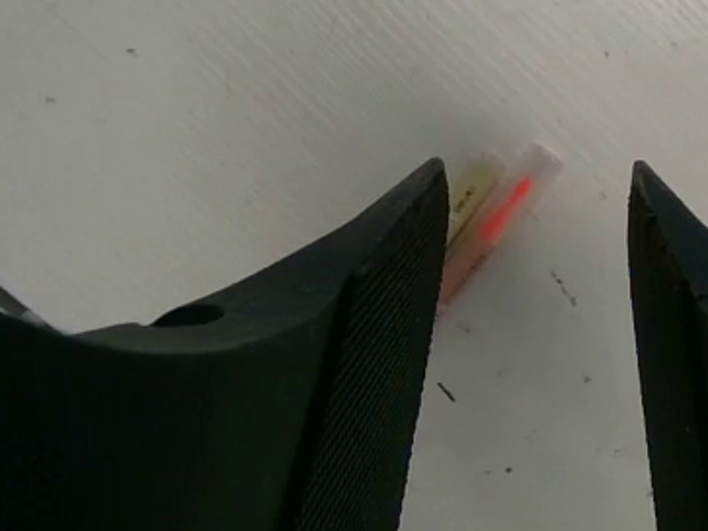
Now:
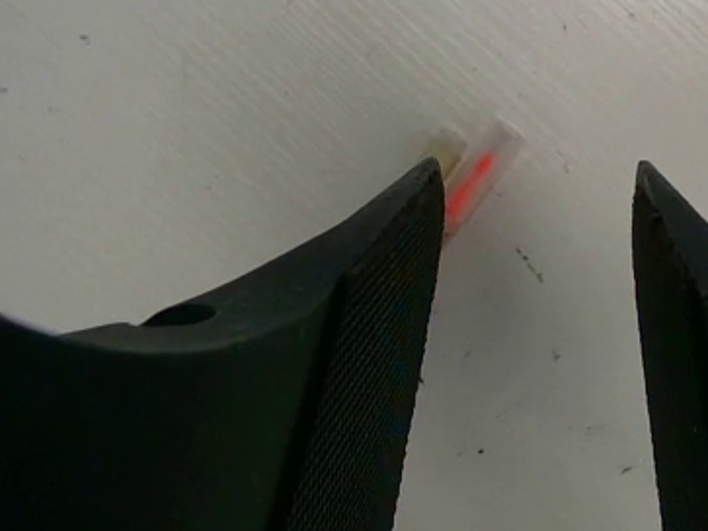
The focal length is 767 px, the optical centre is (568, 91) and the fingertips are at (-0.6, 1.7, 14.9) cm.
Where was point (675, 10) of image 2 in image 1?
out of view
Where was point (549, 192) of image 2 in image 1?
[585, 217]
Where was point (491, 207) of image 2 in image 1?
[528, 230]
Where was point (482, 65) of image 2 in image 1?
[523, 89]
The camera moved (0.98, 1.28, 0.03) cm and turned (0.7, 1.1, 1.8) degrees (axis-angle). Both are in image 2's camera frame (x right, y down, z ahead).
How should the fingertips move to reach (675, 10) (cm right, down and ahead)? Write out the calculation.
Same point in image 1: out of view, so can't triangulate
Estimated depth ≈ 27.6 cm
Right of the camera = (x − centre x) × depth / focal length = (675 − 568) × 27.6 / 767 = 3.9 cm
Down from the camera = (y − centre y) × depth / focal length = (10 − 91) × 27.6 / 767 = -2.9 cm
Offset = (right, down, depth) − fingertips = (3.9, -2.9, 27.6) − (-0.6, 1.7, 14.9) = (4.5, -4.6, 12.7) cm
Between the fingers? no
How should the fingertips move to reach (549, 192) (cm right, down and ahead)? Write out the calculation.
Same point in image 1: (585, 217)
Lens distortion: small
Corrected for the turn = (585, 217) rotated by (-0.7, -1.1, -1.8) degrees = (574, 226)
Disparity in y = 226 − 192 = 34 px
Pixels from centre = 226 − 91 = 135 px
Depth = (focal length × move down − pixels from centre × move ahead) / disparity = (767 × 1.28 − 135 × 0.03) / 34 = (981.76 − 4.05) / 34 = 977.71 / 34 = 28.8 cm
Right of the camera = (x − centre x) × depth / focal length = (549 − 568) × 28.8 / 767 = -0.7 cm
Down from the camera = (y − centre y) × depth / focal length = (192 − 91) × 28.8 / 767 = 3.8 cm
Offset = (right, down, depth) − fingertips = (-0.7, 3.8, 28.8) − (-0.6, 1.7, 14.9) = (-0.1, 2.1, 13.9) cm
Between the fingers? no
